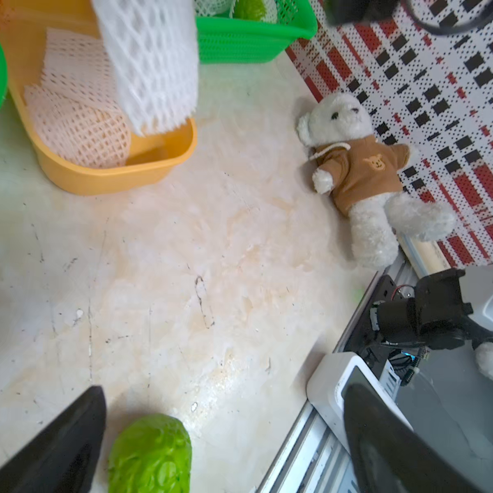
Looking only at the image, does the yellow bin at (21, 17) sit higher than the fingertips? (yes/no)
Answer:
Yes
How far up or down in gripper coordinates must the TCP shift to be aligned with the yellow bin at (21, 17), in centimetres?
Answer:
Up by 16.0 centimetres
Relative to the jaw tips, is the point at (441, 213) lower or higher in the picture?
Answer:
Higher
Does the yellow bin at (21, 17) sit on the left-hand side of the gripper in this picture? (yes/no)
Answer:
Yes
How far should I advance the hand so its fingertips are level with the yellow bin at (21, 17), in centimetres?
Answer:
About 32.5 centimetres
